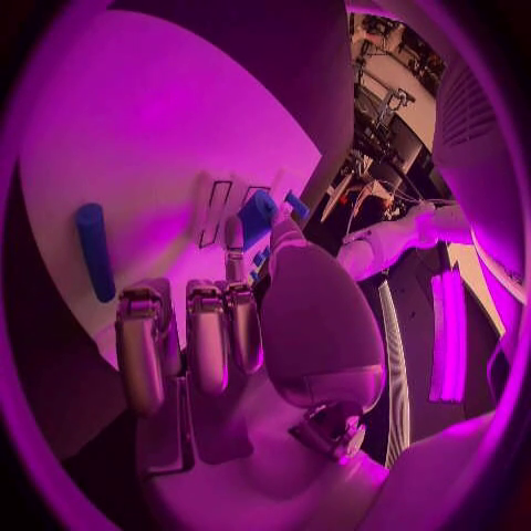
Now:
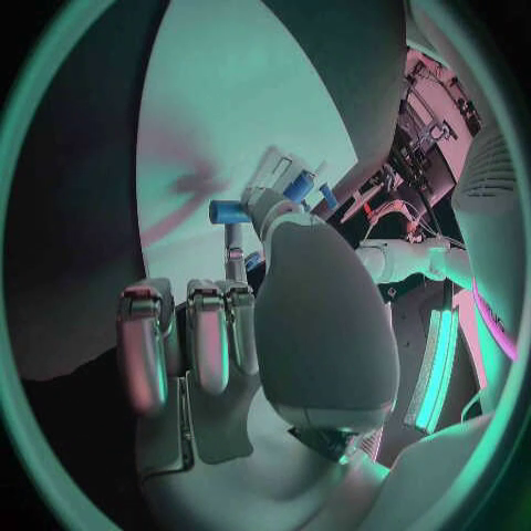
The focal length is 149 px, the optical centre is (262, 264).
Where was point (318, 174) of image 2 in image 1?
[274, 185]
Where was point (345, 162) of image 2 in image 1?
[308, 162]
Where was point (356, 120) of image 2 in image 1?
[307, 109]
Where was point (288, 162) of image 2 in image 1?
[226, 184]
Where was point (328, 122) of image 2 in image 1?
[270, 120]
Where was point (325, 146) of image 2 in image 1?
[277, 150]
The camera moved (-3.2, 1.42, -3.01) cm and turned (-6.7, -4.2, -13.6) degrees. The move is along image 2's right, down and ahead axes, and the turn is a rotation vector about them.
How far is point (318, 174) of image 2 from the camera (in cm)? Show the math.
In image 1: (274, 185)
Lens distortion: too large to triangulate
Estimated depth ≈ 21.9 cm
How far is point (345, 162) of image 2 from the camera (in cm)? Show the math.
In image 1: (308, 162)
Lens distortion: too large to triangulate
Estimated depth ≈ 24.9 cm
